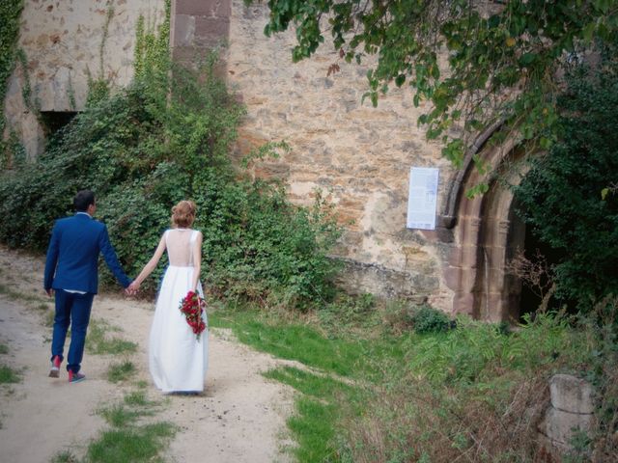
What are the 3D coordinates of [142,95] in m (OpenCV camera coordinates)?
(-2.39, -1.96, 11.99)

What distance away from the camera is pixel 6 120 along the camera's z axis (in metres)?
13.8

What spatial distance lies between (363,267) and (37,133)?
20.1 ft

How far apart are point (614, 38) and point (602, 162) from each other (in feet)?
6.79

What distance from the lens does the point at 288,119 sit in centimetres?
1162

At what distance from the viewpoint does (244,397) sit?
6785 millimetres

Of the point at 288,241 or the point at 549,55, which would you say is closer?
the point at 549,55

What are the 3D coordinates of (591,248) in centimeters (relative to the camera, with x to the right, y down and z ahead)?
(293, 18, 866)

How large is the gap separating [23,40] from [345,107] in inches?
228

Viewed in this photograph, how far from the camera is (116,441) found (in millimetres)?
5602

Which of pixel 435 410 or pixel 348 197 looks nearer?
pixel 435 410

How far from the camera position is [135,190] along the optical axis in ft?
36.3

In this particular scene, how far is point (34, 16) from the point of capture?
534 inches

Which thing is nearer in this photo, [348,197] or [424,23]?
[424,23]

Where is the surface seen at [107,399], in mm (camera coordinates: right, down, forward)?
(-1550, 1297, 6430)

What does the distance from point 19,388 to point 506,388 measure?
12.0 feet

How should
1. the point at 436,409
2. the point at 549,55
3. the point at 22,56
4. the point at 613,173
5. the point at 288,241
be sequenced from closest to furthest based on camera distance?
the point at 436,409 → the point at 549,55 → the point at 613,173 → the point at 288,241 → the point at 22,56

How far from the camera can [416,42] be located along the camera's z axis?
23.3 ft

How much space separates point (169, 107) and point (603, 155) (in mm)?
5655

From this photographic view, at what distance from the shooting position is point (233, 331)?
9070 millimetres

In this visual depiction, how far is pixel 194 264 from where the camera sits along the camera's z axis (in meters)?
6.89

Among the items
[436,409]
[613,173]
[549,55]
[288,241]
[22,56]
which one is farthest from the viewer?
[22,56]

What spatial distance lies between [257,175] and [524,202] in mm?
4019
